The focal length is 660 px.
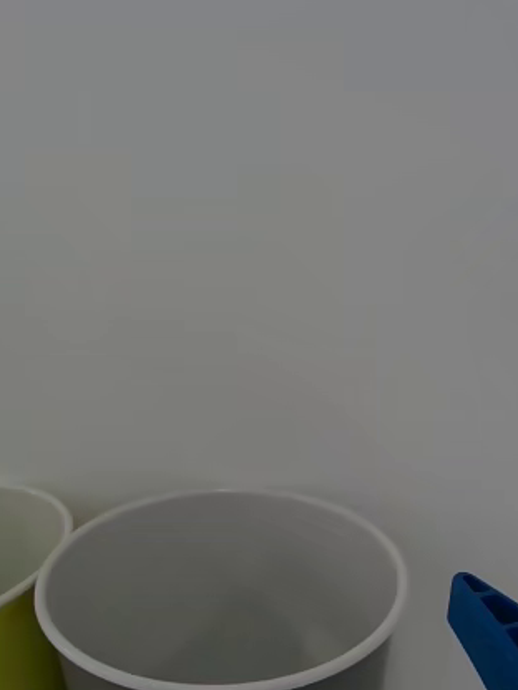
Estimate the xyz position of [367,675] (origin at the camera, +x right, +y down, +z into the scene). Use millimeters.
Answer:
(53, 160, 305)

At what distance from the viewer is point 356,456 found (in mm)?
451

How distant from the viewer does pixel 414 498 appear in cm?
45.5

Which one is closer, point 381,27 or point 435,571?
point 381,27

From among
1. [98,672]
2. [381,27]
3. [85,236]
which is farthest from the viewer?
[85,236]

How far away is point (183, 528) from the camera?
454 mm

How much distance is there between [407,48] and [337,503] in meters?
0.289

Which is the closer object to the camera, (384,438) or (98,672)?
(98,672)

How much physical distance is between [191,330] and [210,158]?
0.361ft

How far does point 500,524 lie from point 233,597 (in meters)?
0.194

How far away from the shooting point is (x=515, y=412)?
432 millimetres

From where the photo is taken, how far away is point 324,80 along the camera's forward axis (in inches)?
15.98

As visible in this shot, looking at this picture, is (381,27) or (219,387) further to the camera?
(219,387)

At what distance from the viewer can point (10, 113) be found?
0.431 meters

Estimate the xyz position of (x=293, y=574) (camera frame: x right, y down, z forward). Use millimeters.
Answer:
(24, 160, 443)

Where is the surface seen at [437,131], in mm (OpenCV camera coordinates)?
(103, -123, 404)

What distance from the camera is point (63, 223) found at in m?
0.438

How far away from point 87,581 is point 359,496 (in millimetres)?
195

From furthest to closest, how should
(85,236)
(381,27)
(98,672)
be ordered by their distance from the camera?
(85,236), (381,27), (98,672)

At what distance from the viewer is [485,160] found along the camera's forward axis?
40.5cm

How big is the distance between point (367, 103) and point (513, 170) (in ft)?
0.307

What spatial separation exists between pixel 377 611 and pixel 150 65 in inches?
13.90

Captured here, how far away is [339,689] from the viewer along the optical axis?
0.950 ft
